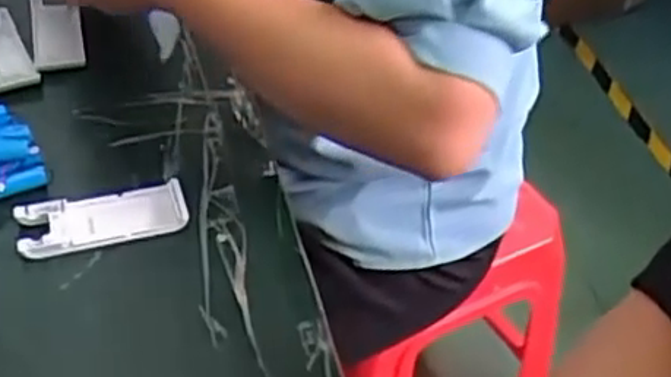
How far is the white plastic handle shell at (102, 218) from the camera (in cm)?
57.1
